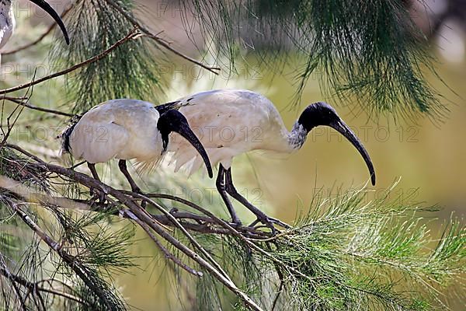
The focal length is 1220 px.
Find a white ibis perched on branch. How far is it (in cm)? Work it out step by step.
Pixel: (259, 128)
Edges: (173, 138), (358, 139)
Size in the image = sqrt((358 - 173)^2 + (139 - 138)^2) = 185 px
True size: about 40.0 cm
Depth = focal length * true size / size in the image = 1220 * 40.0 / 185 = 263.8 cm
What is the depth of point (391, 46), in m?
2.183
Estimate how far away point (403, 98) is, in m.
2.239
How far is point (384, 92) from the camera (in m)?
2.237
